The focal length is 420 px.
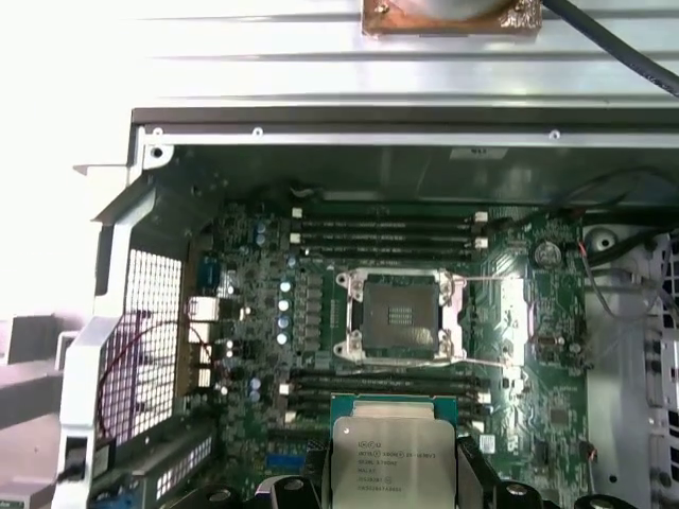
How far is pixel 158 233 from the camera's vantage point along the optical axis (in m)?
0.26

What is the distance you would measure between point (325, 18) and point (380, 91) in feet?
0.29

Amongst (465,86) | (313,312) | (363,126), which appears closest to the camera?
(363,126)

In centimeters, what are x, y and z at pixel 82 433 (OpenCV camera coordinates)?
(-11.7, 7.9, 18.9)

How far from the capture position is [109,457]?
0.20m

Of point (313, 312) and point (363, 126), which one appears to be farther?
point (313, 312)

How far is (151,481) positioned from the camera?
0.752 feet

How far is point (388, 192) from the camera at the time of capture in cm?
31.6

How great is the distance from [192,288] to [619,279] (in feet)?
1.11

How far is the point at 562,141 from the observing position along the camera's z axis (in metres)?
0.19

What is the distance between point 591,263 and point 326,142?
0.845 ft

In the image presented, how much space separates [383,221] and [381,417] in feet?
0.71

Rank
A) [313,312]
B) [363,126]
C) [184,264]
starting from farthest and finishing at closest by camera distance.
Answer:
[313,312], [184,264], [363,126]

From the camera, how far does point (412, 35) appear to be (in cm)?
37.5

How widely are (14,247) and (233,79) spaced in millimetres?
255

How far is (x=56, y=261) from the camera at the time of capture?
0.38 meters

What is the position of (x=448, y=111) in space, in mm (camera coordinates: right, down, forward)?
(50, -68, 192)

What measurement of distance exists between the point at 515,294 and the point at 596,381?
0.10 m

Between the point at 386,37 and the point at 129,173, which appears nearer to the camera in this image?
the point at 129,173

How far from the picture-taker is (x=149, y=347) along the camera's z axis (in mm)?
264

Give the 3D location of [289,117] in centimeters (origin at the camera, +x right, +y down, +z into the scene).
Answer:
(-2.4, -6.7, 19.8)

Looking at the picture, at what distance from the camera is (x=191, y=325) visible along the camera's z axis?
0.31 meters

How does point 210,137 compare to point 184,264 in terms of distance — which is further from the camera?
point 184,264
